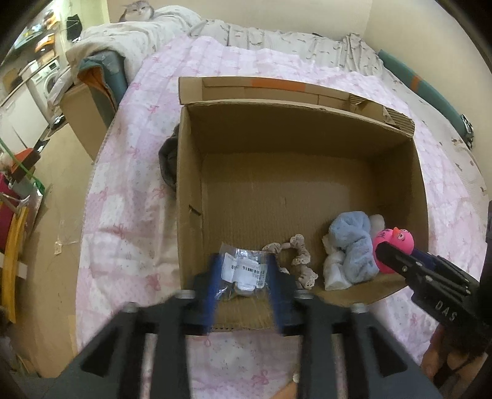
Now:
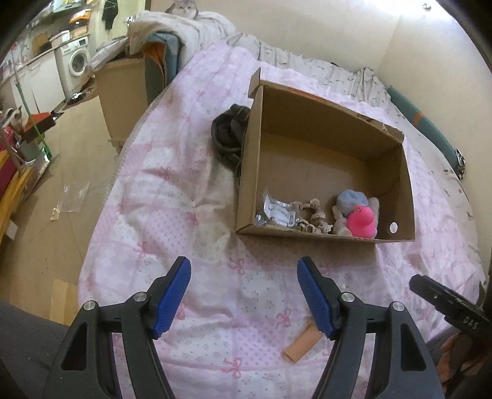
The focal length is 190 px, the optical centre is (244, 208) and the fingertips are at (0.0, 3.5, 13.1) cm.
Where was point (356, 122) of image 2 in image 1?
[344, 119]
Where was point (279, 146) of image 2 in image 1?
[242, 168]
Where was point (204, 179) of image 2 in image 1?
[158, 232]
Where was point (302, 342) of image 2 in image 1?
[283, 395]
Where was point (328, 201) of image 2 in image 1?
[316, 231]
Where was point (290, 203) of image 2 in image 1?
[263, 249]
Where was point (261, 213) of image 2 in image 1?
[218, 282]
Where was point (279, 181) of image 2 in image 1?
[246, 218]
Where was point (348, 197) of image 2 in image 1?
[344, 226]
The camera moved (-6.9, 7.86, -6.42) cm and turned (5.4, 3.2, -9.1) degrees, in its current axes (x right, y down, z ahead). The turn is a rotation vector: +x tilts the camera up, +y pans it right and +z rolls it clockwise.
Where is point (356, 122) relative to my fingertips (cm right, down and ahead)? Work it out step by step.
Match in image 1: (344, 119)
Lens distortion: too large to triangulate
Depth by eye ≈ 23.7 cm
Right of the camera ≈ 17.8 cm
Down from the camera ≈ -13.6 cm
From the fingertips = (right, down, depth) - fingertips = (17.8, -13.6, 23.7) - (0.0, 3.5, 13.1) = (17.8, -17.1, 10.6) cm
Is that point where the fingertips would close? no
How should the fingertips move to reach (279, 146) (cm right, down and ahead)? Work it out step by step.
Match in image 1: (242, 168)
Lens distortion: small
Corrected for the turn = (242, 168) rotated by (-5.4, -3.2, 9.1) degrees = (236, 186)
Parallax in x = 236 - 279 = -43 px
Pixels from centre = 236 - 244 = -8 px
Depth = (focal length × move right - pixels from centre × move ahead) / parallax = (190 × (-6.9) - (-8) × (-6.42)) / (-43) = (-1311 - 51.36) / (-43) = -1362.36 / (-43) = 31.7 cm
Right of the camera ≈ 6.3 cm
Down from the camera ≈ -11.0 cm
From the fingertips = (right, down, depth) - fingertips = (6.3, -11.0, 31.7) - (0.0, 3.5, 13.1) = (6.3, -14.5, 18.6) cm
Is that point where the fingertips would close? no
